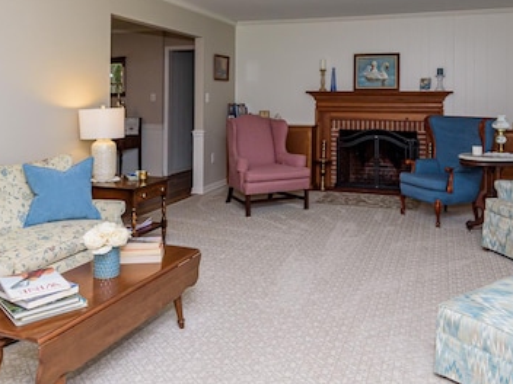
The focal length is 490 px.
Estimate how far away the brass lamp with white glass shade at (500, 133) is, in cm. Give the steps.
Edges: (501, 115), (501, 152)
Physical span ≈ 36.0 cm
Apparent span = 152 − 115 = 37 px
Depth = focal length × physical span ÷ apparent span = 490 × 36.0 ÷ 37 = 476.8 cm
